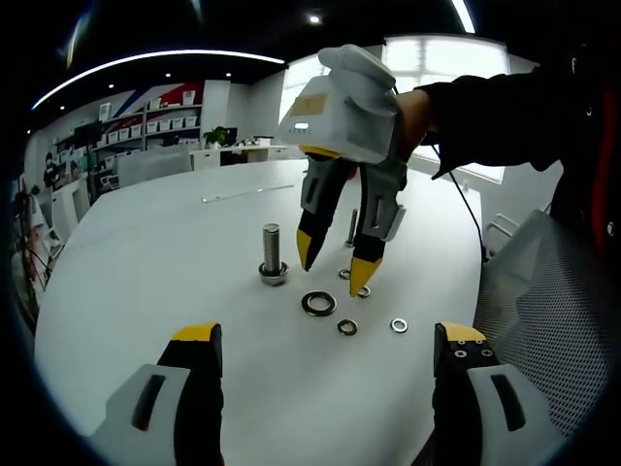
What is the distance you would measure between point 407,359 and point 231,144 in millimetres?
3973

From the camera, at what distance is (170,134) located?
11.187ft

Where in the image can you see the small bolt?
(352,228)

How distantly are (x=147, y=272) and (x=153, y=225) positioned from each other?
0.18 meters

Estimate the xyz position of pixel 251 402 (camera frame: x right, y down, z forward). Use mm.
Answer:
(-50, 120, 108)

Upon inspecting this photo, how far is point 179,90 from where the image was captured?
310.6 cm

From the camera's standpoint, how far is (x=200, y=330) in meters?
0.09

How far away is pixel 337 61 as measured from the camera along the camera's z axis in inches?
3.27

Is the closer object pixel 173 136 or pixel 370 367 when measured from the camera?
pixel 370 367

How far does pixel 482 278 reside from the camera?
0.921ft

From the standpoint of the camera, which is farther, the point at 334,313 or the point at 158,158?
the point at 158,158

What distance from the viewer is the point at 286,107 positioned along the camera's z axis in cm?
362.9

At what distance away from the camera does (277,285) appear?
231 mm

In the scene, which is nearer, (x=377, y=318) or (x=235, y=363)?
(x=235, y=363)

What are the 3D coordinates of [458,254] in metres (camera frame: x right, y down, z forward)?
(0.272, 0.034, 0.342)

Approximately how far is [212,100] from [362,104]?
18.816 ft

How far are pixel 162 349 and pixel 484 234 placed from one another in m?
1.51

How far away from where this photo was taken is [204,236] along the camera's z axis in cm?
31.4
